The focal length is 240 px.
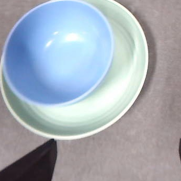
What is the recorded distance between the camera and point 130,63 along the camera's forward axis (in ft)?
1.03

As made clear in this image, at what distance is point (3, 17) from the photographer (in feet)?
1.30

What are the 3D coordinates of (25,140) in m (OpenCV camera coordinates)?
(-0.086, 0.068, 0.329)

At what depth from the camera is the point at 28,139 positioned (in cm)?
32.9

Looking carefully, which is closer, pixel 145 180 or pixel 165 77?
pixel 145 180

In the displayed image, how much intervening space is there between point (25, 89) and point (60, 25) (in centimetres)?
10.8

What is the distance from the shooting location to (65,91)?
1.075ft

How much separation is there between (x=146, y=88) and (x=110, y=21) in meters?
0.11

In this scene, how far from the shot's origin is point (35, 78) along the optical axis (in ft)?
1.09

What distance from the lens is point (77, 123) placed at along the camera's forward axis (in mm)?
311

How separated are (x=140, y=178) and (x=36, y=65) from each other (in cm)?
20.5

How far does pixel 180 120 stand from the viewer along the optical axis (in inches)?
11.13

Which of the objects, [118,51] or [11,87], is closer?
[11,87]

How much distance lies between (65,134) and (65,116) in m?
0.03

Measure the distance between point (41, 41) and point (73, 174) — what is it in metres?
0.19

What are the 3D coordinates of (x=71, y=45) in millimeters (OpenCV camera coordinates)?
(-28, -67, 351)

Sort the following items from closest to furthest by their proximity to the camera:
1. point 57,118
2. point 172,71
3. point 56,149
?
point 56,149 < point 172,71 < point 57,118

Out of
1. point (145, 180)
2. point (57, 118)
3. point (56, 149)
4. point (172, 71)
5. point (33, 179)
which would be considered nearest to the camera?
point (33, 179)

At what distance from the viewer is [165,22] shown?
0.32 metres

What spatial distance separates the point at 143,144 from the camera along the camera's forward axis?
28.7 cm

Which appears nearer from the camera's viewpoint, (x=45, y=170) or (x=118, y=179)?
(x=45, y=170)

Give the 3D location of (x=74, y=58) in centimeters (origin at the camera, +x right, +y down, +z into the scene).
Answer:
(-2.3, -4.6, 34.4)

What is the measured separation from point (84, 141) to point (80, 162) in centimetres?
2.6
